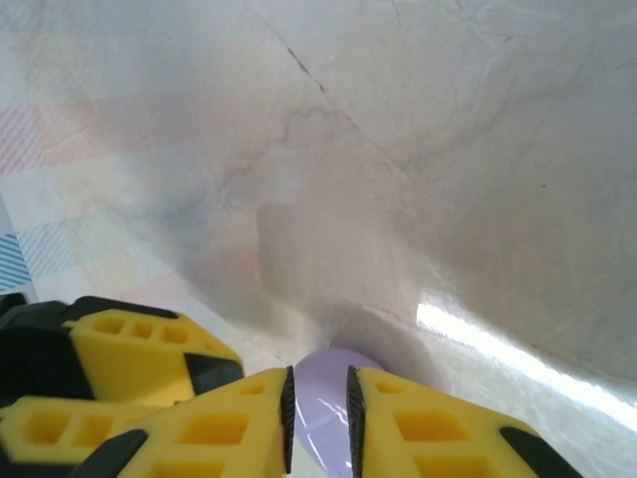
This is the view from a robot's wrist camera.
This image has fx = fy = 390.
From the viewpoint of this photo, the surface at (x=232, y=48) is 12.5 centimeters away.
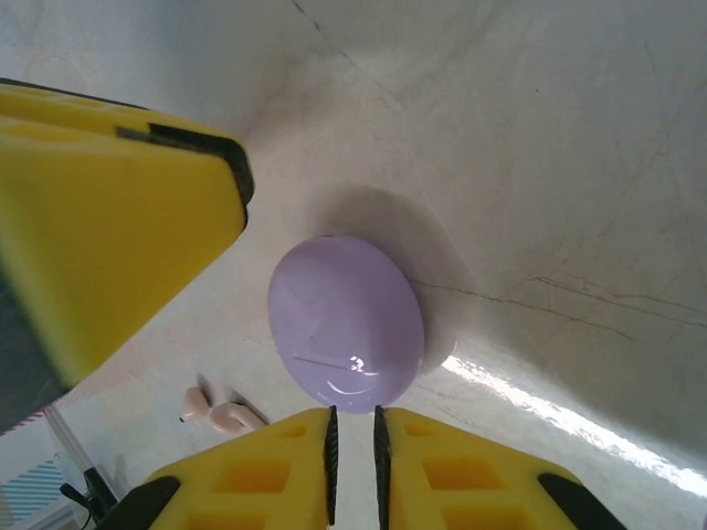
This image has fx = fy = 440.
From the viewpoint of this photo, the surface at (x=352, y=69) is 11.0 centimeters away.
